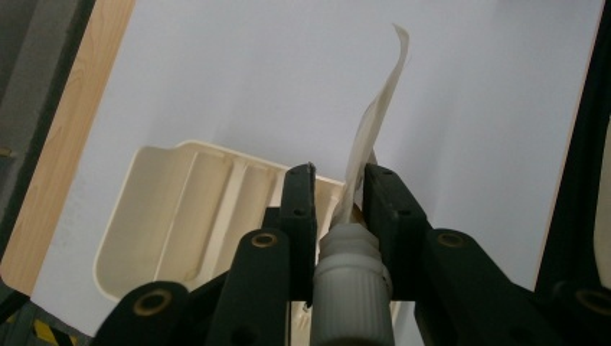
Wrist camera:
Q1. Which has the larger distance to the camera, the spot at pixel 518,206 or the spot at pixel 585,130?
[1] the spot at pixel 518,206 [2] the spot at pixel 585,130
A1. 2

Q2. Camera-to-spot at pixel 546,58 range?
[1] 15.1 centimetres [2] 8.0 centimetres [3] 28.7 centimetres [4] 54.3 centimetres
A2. 3

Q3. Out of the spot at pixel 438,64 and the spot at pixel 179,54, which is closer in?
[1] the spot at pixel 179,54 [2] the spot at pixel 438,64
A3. 2

